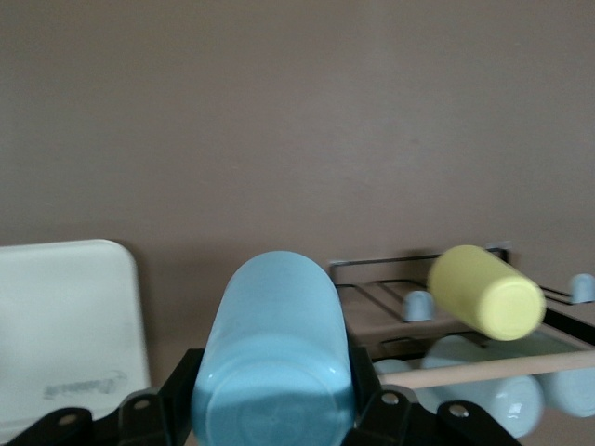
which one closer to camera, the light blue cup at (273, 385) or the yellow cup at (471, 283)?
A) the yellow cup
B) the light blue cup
B

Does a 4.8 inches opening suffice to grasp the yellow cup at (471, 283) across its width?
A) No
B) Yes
B

